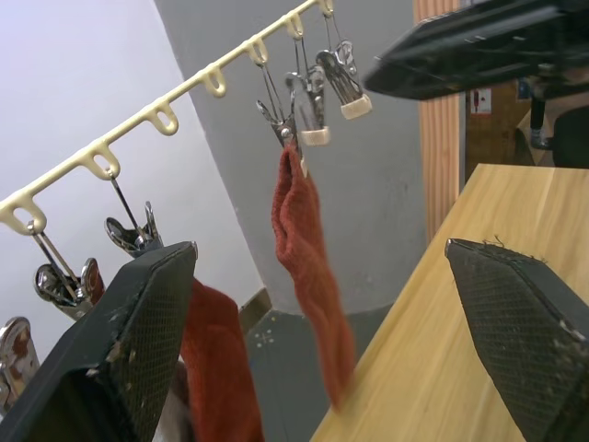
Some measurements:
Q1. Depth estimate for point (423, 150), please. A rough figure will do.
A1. 19 inches.

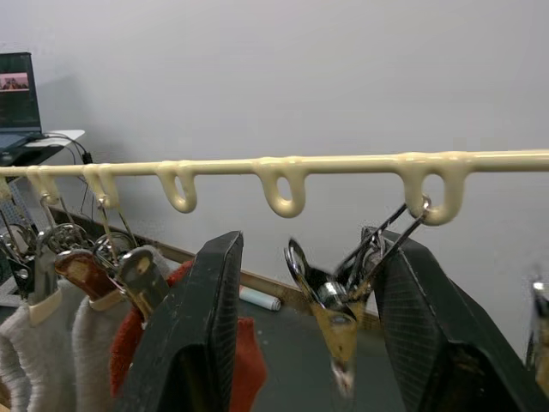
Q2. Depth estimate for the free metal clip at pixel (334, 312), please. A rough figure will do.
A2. 4 inches.

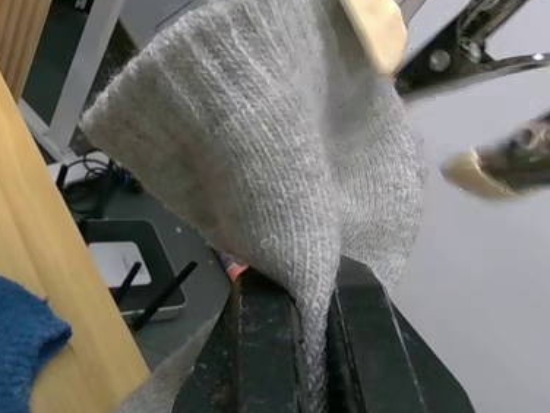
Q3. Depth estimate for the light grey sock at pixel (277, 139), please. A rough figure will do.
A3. 3 inches.

